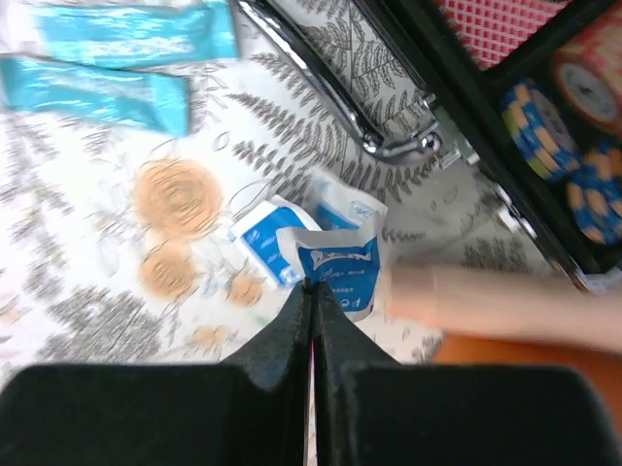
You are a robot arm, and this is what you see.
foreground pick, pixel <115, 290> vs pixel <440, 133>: Pixel <440, 133>.
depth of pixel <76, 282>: 0.216 m.
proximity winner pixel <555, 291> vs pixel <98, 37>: Pixel <98, 37>.
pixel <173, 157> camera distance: 0.191 m.
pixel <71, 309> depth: 0.223 m.
